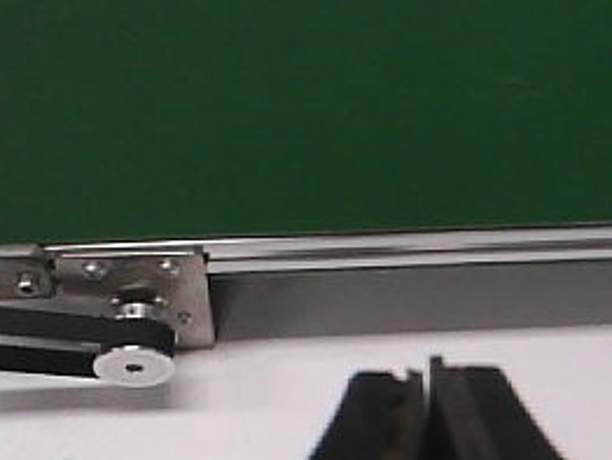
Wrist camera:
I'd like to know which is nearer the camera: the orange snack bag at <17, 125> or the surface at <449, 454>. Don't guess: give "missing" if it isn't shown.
missing

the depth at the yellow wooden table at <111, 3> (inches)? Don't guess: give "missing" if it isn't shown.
missing

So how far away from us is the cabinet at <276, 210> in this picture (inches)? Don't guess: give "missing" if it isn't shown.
missing

